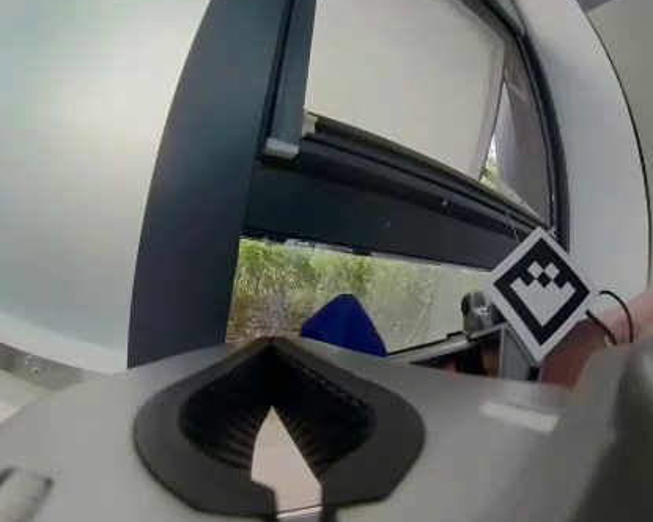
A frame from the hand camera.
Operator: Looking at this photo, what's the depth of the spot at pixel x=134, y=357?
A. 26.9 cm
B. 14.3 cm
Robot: B
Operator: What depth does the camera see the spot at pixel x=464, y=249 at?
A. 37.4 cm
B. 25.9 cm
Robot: A
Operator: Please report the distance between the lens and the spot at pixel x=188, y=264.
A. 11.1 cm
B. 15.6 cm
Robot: B
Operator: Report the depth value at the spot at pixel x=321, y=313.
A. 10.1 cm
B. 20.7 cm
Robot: B
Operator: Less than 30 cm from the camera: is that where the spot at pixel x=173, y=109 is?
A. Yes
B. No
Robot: A
